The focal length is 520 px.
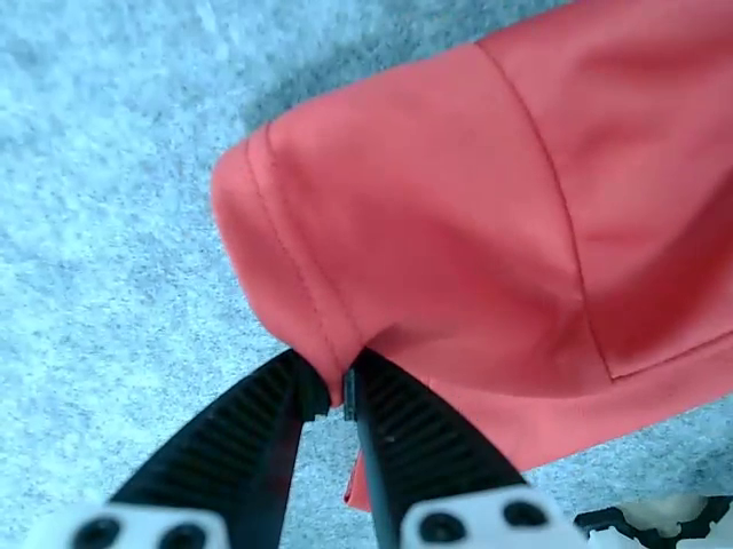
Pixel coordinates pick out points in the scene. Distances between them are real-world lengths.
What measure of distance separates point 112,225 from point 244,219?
0.162ft

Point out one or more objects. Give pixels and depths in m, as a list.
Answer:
- red shirt (458, 229): 0.127 m

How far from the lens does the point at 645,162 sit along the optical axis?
0.118 m

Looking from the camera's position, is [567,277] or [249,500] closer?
[249,500]

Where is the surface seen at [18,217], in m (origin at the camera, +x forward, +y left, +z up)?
(0.151, 0.096, 0.015)

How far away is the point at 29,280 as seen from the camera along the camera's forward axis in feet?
0.529

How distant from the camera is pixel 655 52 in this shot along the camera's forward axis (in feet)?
0.351

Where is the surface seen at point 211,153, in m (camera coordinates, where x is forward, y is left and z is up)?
(0.140, 0.038, 0.031)

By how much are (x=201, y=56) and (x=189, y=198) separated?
0.038 meters

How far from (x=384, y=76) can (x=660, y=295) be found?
0.295 ft

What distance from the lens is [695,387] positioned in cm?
15.1

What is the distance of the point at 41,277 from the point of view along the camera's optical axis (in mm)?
161

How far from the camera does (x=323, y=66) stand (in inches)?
5.03

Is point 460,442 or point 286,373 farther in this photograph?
point 286,373

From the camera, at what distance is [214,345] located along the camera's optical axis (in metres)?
0.172

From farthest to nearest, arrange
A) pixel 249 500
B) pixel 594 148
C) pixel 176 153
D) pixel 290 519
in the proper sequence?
pixel 290 519, pixel 176 153, pixel 594 148, pixel 249 500

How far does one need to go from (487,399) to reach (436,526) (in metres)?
0.091

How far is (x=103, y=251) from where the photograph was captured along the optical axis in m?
0.155
